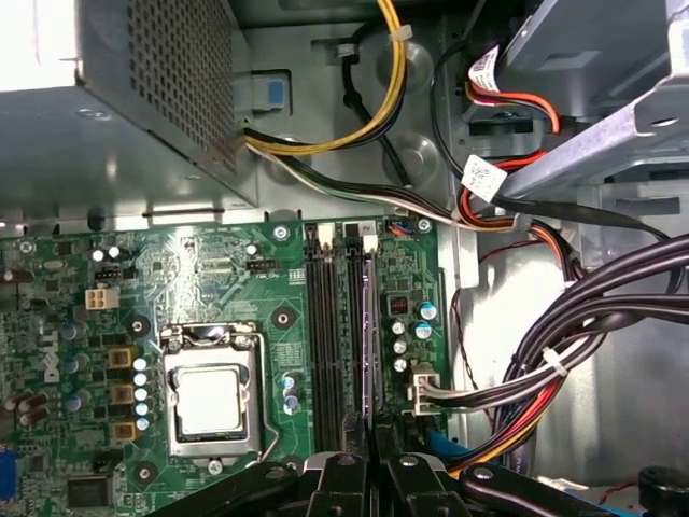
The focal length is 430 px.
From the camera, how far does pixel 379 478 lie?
0.111 m

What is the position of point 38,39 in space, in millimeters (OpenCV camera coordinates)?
(-56, -41, 78)

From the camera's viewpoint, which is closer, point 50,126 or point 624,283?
point 50,126

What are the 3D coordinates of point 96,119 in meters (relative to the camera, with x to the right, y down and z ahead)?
(-0.055, -0.032, 0.094)

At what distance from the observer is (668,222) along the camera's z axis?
17.4 cm

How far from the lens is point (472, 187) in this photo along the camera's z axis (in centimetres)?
15.7

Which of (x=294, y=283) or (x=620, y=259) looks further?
(x=294, y=283)

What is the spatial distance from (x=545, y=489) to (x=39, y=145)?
147 mm

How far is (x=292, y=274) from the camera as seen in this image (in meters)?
0.218

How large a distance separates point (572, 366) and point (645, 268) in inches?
1.70

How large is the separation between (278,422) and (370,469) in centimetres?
11.6

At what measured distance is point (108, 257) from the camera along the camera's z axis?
0.218 metres

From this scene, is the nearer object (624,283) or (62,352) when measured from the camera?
(624,283)

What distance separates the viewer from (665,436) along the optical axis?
233 mm

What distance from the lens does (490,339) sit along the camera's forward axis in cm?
23.2

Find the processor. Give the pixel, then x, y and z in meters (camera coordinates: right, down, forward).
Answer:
[210,399], at (-0.066, 0.067, 0.212)

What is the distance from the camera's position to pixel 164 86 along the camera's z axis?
0.379 feet

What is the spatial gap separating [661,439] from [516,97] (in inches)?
8.27
